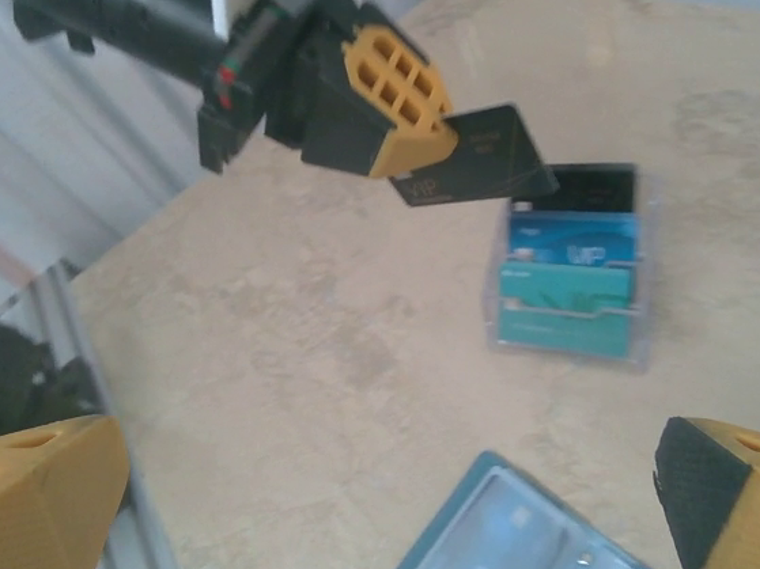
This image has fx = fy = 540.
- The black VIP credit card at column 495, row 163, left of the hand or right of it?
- right
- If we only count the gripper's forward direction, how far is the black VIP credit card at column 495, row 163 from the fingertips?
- ~16.7 centimeters
